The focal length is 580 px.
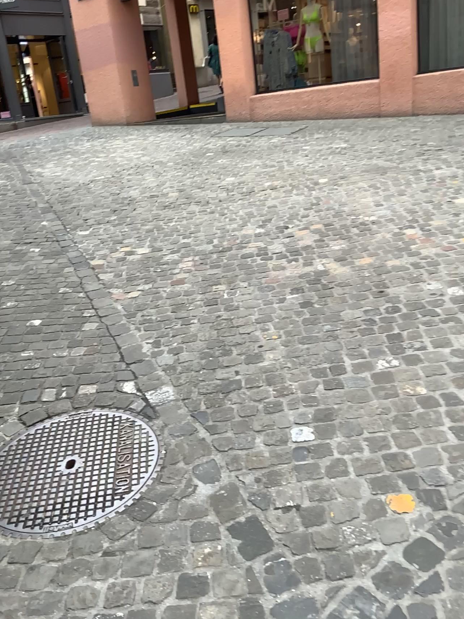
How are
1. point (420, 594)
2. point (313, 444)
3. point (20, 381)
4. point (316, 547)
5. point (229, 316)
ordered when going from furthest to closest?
point (229, 316)
point (20, 381)
point (313, 444)
point (316, 547)
point (420, 594)

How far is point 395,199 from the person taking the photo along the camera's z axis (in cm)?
480

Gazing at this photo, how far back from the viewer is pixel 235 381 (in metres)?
2.65

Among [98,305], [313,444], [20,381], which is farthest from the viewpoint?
[98,305]

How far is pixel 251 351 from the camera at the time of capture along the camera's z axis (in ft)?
9.39

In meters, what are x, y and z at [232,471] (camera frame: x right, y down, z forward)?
(0.00, 0.60, 2.13)

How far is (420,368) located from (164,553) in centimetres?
136

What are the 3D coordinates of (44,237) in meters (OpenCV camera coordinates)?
(-1.60, -0.61, 4.94)

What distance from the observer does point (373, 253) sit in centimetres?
381

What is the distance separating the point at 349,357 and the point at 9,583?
165 centimetres

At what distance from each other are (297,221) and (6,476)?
3.06m

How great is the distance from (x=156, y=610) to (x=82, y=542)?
39 centimetres

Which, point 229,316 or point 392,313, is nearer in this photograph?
point 392,313

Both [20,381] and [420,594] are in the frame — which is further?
[20,381]

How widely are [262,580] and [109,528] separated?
0.56 meters

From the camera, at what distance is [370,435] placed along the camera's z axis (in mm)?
2196

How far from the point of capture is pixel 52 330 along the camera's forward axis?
3337mm

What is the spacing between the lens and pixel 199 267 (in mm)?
3990

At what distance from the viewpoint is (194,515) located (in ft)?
6.46

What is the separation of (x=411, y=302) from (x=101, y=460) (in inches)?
71.4

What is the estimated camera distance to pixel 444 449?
2.07 m

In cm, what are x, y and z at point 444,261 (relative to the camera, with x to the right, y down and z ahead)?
(131, -29, 353)

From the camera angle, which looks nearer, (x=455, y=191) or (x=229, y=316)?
(x=229, y=316)
